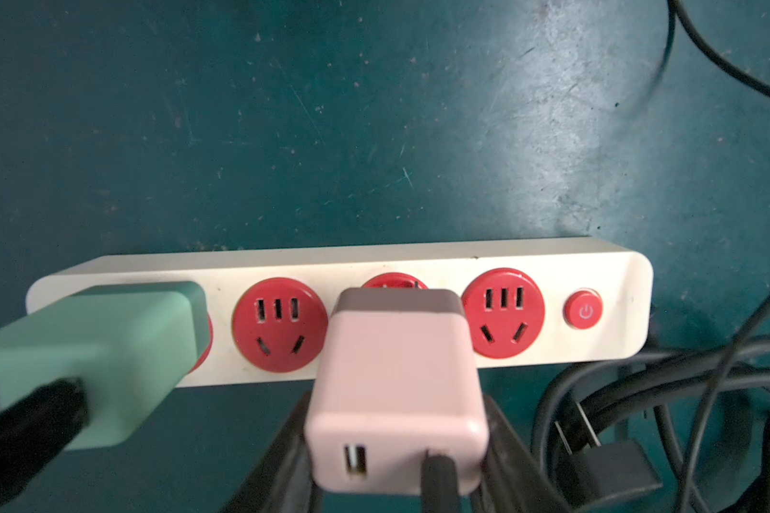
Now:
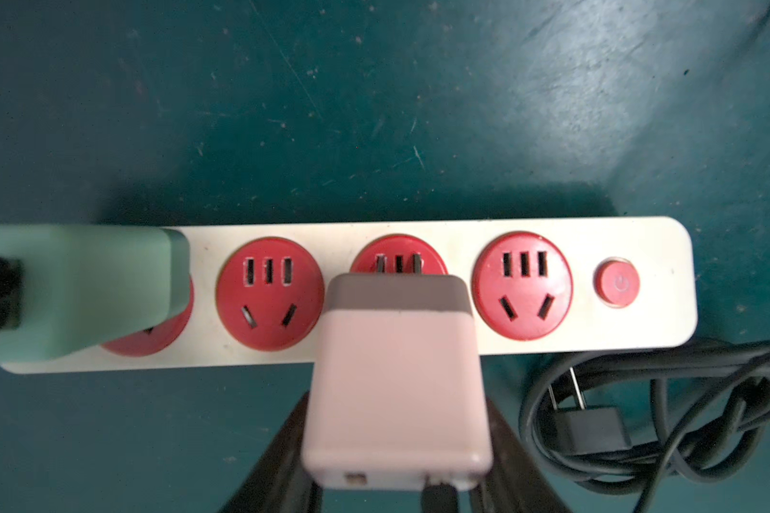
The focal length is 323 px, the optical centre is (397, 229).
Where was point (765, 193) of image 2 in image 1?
[717, 206]
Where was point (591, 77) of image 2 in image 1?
[542, 110]
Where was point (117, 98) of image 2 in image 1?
[157, 130]
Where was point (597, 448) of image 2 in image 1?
[625, 488]
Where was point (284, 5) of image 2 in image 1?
[300, 60]
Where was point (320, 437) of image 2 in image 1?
moved
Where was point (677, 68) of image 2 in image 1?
[609, 102]
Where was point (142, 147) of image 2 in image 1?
[169, 172]
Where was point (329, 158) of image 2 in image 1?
[330, 179]
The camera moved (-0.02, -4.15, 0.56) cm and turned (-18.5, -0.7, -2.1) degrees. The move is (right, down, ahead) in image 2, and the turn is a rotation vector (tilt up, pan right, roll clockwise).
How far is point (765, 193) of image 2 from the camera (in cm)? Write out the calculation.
Match in image 1: (717, 206)
Lens distortion: small
With the camera's turn undone = (717, 206) rotated by (18.5, 0.7, 2.1) degrees = (752, 107)
Parallax in y = 107 - 193 = -86 px
Pixels from centre = 107 - 229 = -122 px
Depth = (focal length × move down - pixels from centre × move ahead) / parallax = (323 × (-4.15) - (-122) × 0.56) / (-86) = (-1340.45 - (-68.32)) / (-86) = -1272.13 / (-86) = 14.8 cm
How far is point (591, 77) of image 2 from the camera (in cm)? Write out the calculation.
Match in image 1: (542, 110)
Lens distortion: small, but non-square pixels can throw off triangulation
Depth by eye ≈ 12.0 cm
